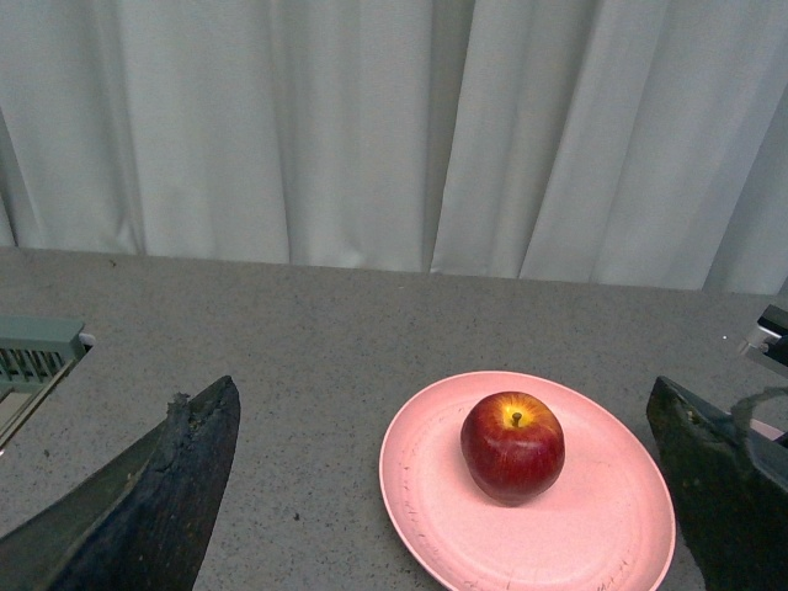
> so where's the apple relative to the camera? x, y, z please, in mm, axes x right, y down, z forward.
85, 97, 357
